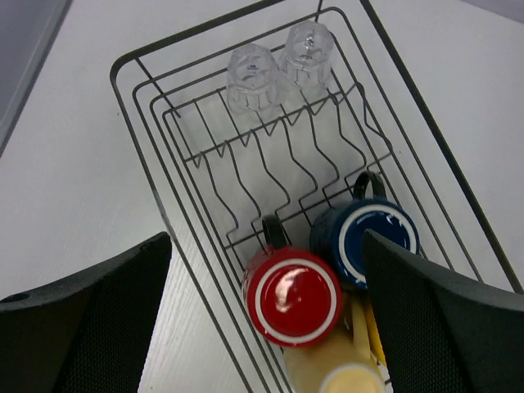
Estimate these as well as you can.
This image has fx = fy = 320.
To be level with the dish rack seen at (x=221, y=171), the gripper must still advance 0.185 m.
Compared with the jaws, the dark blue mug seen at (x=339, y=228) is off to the right.
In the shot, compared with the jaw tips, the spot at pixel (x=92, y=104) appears higher.
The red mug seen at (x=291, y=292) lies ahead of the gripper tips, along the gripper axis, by 0.030 m.
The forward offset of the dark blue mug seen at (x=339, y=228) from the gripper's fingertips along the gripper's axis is 0.078 m.
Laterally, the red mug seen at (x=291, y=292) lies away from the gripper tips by 0.023 m to the right.
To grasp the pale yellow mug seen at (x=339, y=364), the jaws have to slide right.
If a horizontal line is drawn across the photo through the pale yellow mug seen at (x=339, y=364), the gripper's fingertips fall above it.
